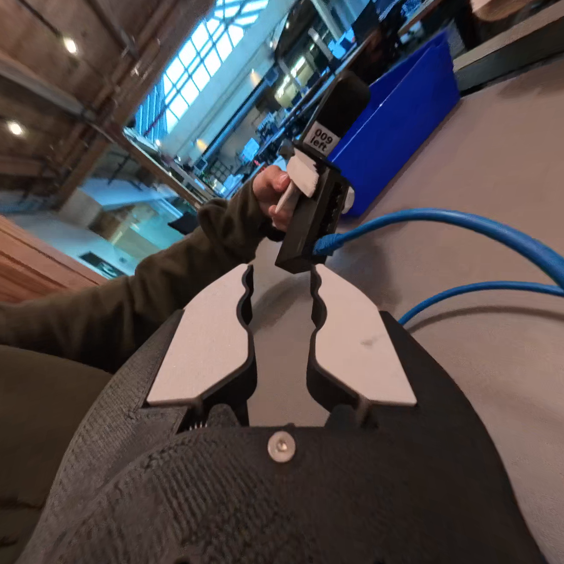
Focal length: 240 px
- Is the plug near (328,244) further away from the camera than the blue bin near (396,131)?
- No.
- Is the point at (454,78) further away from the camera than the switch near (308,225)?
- Yes.
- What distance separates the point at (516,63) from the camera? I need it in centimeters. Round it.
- 35 cm.
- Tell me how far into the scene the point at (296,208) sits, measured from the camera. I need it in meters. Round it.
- 0.23 m.
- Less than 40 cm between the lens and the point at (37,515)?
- Yes.
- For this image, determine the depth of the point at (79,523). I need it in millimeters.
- 40 mm.
